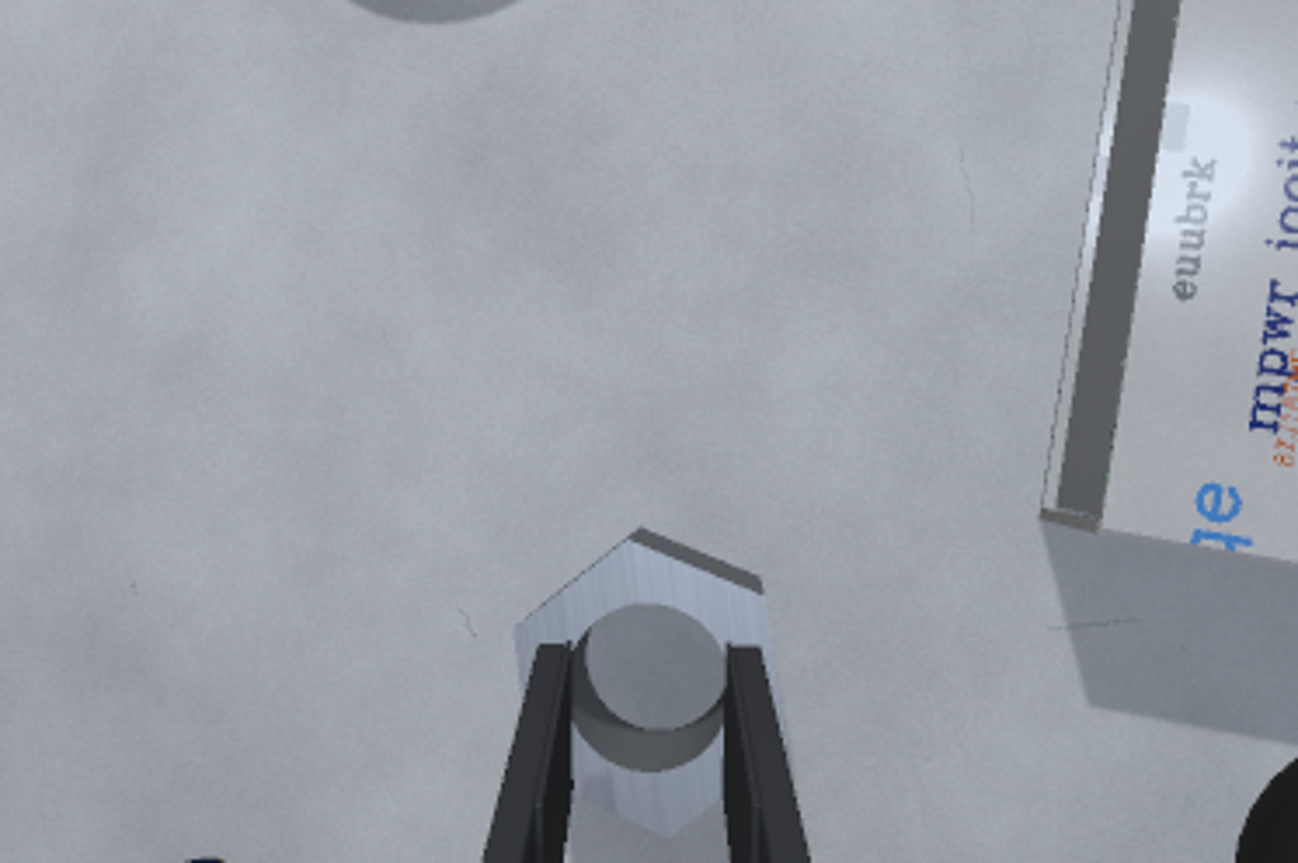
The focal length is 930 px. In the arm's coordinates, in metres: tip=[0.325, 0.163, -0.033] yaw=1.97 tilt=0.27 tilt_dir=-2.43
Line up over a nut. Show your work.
Nut: pixel (624, 749)
Spot straight below the gripper: (666, 657)
Offset right in the picture: about -0.005 m
Offset up in the picture: about -0.012 m
Picture right, in the arm's axes = (cos(yaw), sin(yaw)) = (cos(1.97), sin(1.97)) = (-0.389, 0.921)
Picture up, in the arm's axes = (-sin(yaw), cos(yaw)) = (-0.921, -0.389)
Move = offset right * picture right + offset up * picture up = -0.005 * (-0.389, 0.921) + (-0.012) * (-0.921, -0.389) = (0.013, 0.000) m
Goal = tip + move = (0.325, 0.163) + (0.013, 0.000) = (0.338, 0.163) m
Distance to move = sqrt(0.013^2 + 0.000^2) = 0.013 m
Lined up to begin with (within 0.02 m)? 0.013 < 0.02, so yes
